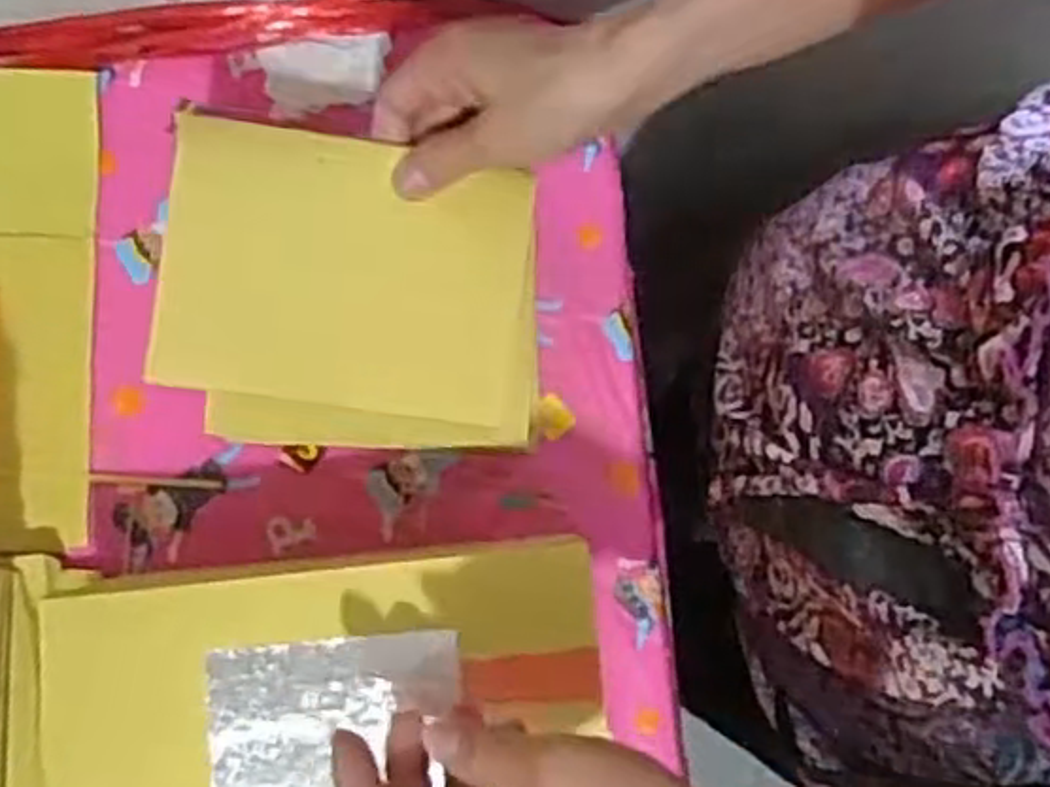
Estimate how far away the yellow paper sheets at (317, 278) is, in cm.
51.5
